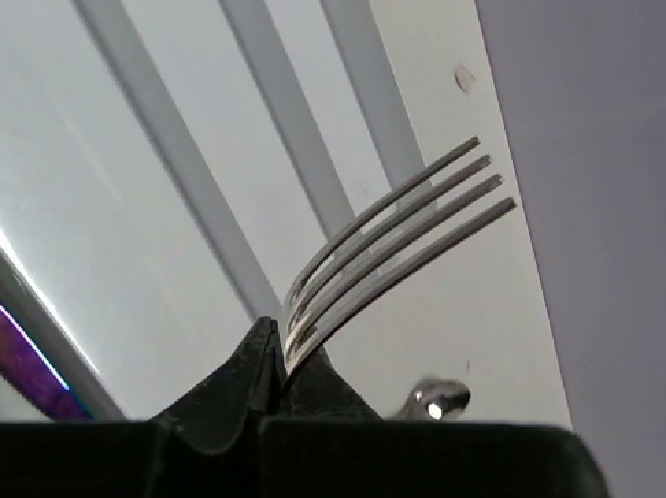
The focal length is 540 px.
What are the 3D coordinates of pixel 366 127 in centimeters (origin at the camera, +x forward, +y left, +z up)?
(39.7, -2.4, 8.8)

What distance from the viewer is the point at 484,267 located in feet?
1.74

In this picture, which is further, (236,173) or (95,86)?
(236,173)

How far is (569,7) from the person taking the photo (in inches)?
18.16

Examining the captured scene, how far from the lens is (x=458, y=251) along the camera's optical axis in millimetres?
496

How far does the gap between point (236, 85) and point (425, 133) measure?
193 millimetres

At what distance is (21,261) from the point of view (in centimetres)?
23.1

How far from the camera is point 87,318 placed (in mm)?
252

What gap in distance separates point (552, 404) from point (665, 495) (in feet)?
0.66

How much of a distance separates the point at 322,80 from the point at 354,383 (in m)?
0.22

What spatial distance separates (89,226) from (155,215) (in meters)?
0.04

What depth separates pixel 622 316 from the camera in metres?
0.59

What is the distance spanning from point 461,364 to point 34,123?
0.40 meters

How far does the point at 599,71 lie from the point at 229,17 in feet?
1.09

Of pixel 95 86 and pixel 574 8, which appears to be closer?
pixel 95 86

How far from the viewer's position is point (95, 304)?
255 millimetres

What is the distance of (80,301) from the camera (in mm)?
250

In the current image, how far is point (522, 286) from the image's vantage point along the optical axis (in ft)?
1.94

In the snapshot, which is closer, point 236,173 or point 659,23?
point 236,173

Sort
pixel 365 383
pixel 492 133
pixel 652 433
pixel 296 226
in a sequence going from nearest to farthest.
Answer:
pixel 296 226
pixel 365 383
pixel 492 133
pixel 652 433

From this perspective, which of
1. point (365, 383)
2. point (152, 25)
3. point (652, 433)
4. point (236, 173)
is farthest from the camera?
point (652, 433)

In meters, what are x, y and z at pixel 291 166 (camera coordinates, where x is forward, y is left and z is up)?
(0.344, 0.027, 0.052)

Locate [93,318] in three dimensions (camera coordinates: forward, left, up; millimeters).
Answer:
(255, 116, -34)
